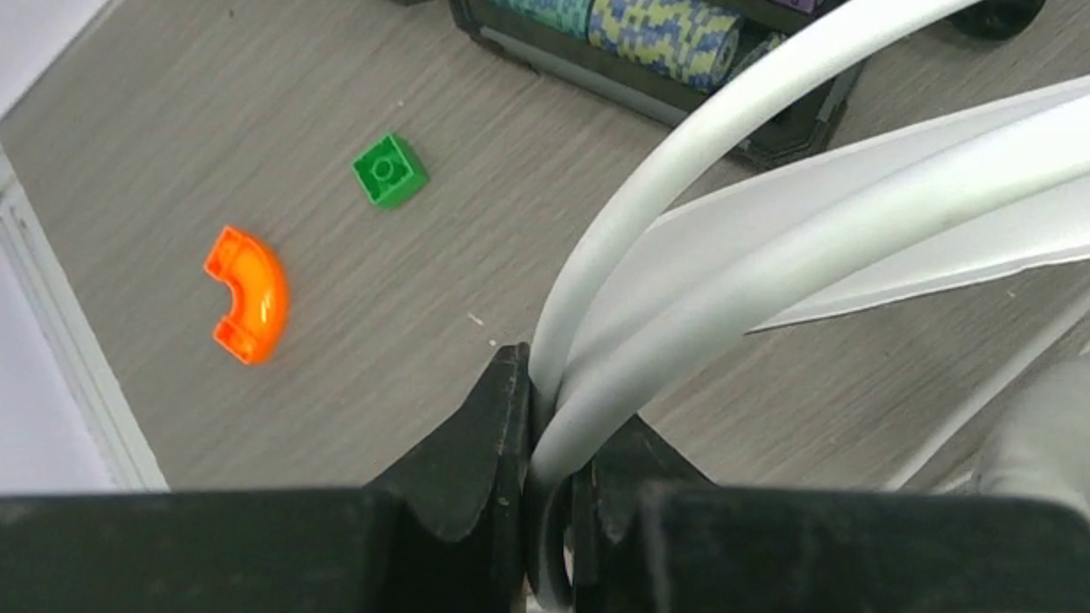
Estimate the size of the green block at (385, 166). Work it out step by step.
Actual span ≈ 3.9 cm
Opposite edges: (371, 146), (407, 199)
Span in pixels = √((407 − 371)² + (199 − 146)²) = 64 px
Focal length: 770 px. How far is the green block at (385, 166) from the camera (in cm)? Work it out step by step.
Distance from the camera = focal length × actual span / span in pixels = 770 × 3.9 / 64 = 46.9 cm
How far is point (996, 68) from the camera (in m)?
0.369
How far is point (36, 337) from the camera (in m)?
0.600
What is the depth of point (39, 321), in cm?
60.0
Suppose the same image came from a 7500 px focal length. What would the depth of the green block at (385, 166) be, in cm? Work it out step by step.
Distance from the camera = focal length × actual span / span in pixels = 7500 × 3.9 / 64 = 457.0 cm
